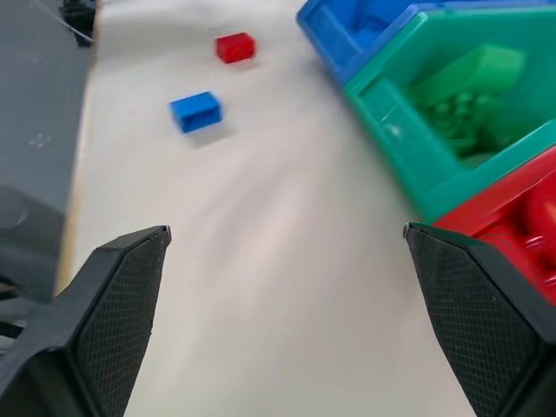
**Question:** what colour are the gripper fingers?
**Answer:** Dark grey to black

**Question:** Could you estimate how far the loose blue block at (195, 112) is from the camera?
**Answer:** 24.7 centimetres

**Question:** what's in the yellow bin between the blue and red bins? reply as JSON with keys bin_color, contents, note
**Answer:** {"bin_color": "green", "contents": "green objects", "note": "The bin between the blue and red ones is green, not yellow."}

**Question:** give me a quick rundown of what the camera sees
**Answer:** Two small blocks, one red and one blue, sit loose on a pale tabletop between the open gripper fingers and the far end. A row of blue, green and red bins runs along the right side, with items of matching colour in the green and red ones. The floor is visible past the table edge on the left.

